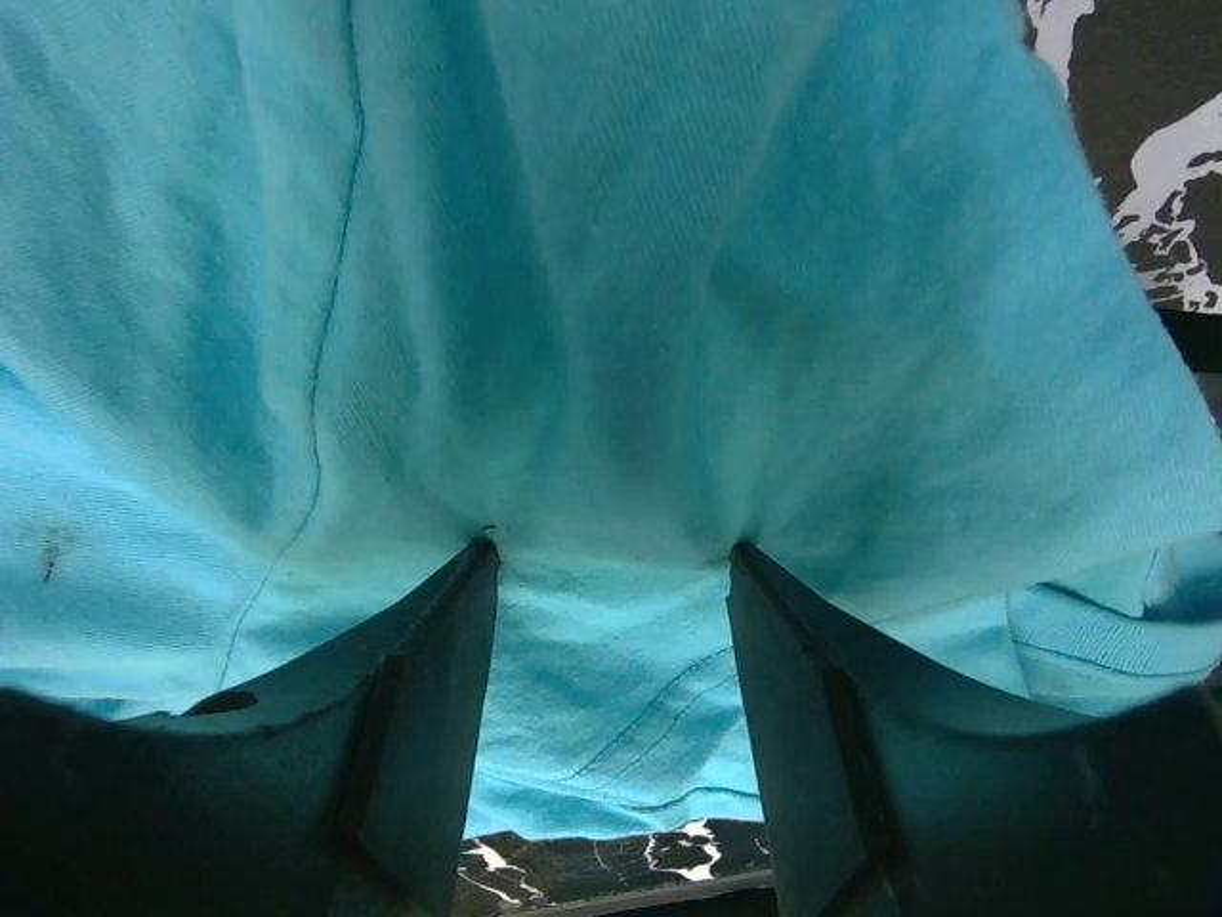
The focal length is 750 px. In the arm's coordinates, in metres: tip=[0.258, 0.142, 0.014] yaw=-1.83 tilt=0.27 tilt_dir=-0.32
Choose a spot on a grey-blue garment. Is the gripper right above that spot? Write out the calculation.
Grey-blue garment: at (634, 285)
Spot straight below the gripper: (609, 564)
Offset right in the image ≈ 0.005 m
Offset up in the image ≈ 0.059 m
Image right, in the arm's axes = (cos(yaw), sin(yaw)) = (cos(-1.83), sin(-1.83)) = (-0.256, -0.967)
Image up, in the arm's axes = (-sin(yaw), cos(yaw)) = (0.967, -0.256)
Move = offset right × image right + offset up × image up = 0.005 × (-0.256, -0.967) + 0.059 × (0.967, -0.256) = (0.056, -0.020) m
New position = tip + move = (0.258, 0.142) + (0.056, -0.020) = (0.314, 0.122) m
Distance to move = √(0.056² + (-0.020)²) = 0.059 m
Lined up (within 0.02 m)? 0.059 ≥ 0.02, so no
